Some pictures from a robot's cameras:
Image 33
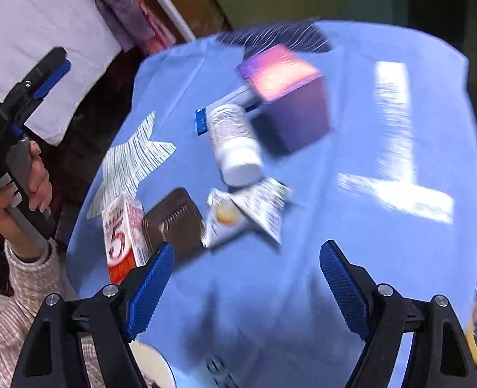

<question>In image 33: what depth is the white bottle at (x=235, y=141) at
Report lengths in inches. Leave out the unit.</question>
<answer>7.8</answer>
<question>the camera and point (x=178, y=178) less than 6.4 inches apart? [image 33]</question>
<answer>no</answer>
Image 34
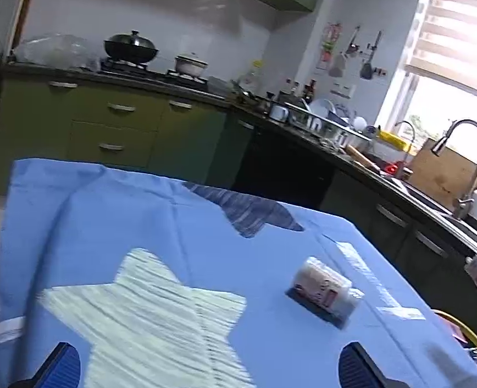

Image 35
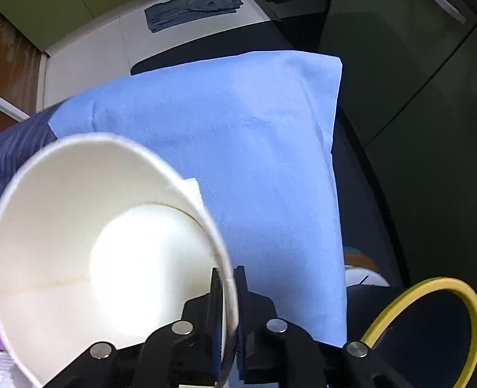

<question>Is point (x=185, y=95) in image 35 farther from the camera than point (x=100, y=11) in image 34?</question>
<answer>no</answer>
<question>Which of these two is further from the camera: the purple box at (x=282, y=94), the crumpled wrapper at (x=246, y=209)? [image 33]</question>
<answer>crumpled wrapper</answer>
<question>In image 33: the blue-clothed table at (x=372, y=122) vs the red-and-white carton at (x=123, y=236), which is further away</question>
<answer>red-and-white carton</answer>
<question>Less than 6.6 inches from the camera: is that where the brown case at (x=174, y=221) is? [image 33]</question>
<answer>no</answer>
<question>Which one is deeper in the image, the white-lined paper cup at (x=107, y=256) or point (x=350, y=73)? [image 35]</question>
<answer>point (x=350, y=73)</answer>
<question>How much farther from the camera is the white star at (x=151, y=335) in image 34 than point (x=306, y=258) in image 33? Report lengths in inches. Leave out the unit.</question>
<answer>3.3</answer>
